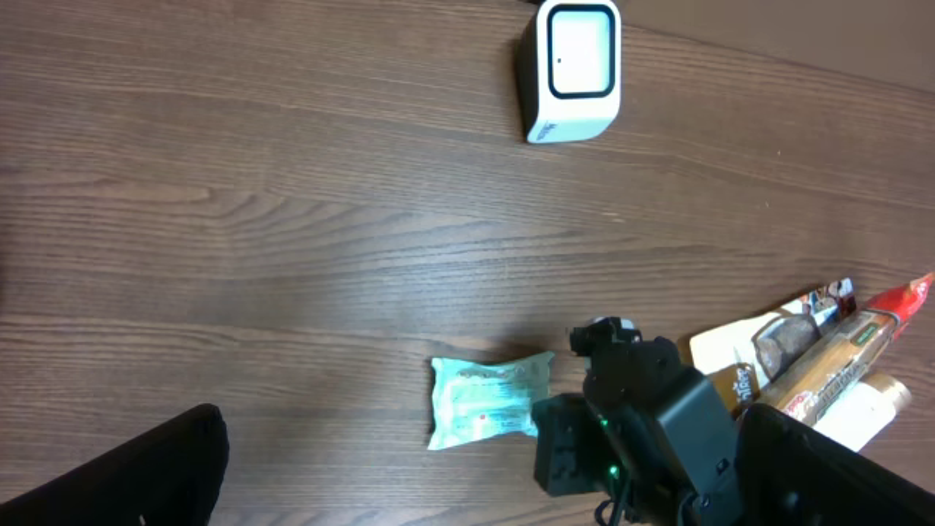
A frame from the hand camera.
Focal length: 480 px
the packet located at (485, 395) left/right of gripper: right
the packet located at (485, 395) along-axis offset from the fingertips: 289 mm
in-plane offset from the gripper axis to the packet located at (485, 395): right by 14 mm; down by 246 mm
